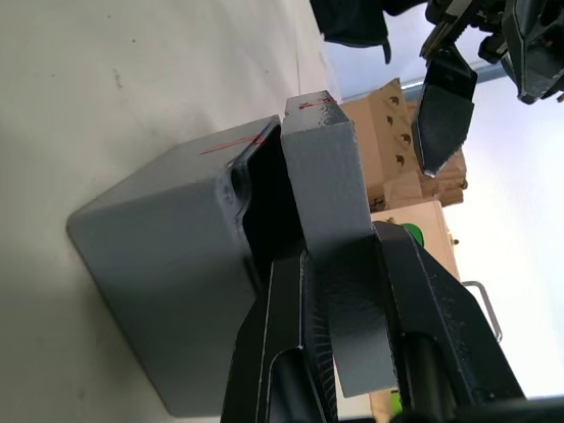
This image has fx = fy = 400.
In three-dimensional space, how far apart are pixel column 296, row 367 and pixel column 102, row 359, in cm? Roughly 6.0 cm.
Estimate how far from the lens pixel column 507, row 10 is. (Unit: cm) Roughly 13.9 cm.
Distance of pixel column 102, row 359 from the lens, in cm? I'd say 9.9 cm.
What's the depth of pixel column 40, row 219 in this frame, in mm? That's 89 mm.
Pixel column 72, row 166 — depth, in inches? 4.0 in or so.
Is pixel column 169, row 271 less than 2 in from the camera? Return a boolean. false
